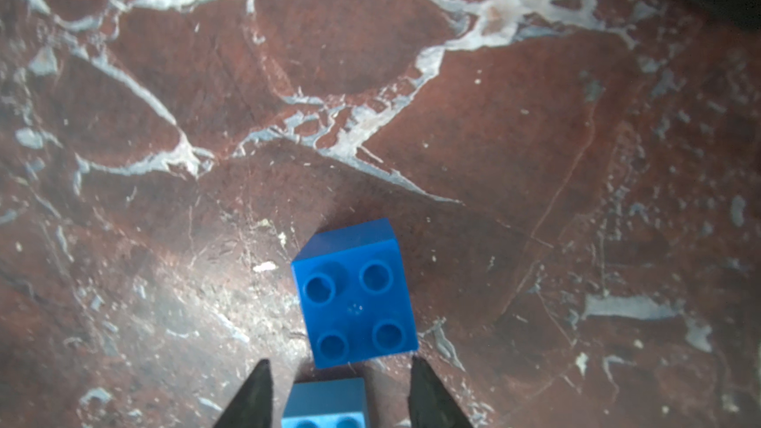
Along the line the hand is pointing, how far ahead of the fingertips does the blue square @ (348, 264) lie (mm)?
Approx. 8 millimeters.
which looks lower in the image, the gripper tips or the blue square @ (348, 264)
The gripper tips.
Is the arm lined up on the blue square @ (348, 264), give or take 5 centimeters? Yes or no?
yes
